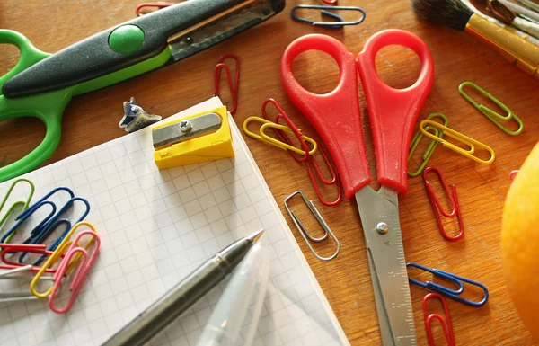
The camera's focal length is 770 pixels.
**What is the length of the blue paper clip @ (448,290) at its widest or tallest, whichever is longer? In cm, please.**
2.7 cm

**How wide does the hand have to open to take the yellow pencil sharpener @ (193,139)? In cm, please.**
1.5 cm

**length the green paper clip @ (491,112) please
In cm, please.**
2.6 cm

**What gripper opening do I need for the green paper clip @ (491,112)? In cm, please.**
0.7 cm

